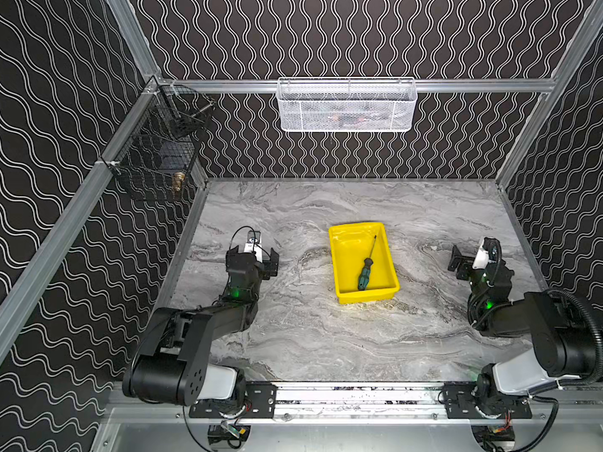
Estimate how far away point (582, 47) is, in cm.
84.8
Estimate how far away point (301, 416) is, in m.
0.747
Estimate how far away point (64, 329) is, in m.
0.641
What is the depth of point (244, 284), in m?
0.706
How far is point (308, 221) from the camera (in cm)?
111.0
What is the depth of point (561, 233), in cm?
92.8
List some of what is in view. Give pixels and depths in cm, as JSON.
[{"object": "green handled screwdriver", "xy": [364, 280], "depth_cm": 92.7}, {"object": "aluminium horizontal back rail", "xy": [164, 86], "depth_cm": 92.7}, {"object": "black wire basket", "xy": [159, 151], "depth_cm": 93.0}, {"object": "aluminium left side rail", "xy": [82, 220], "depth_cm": 63.8}, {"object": "yellow plastic bin", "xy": [351, 245], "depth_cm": 104.1}]
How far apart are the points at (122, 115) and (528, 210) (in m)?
1.280
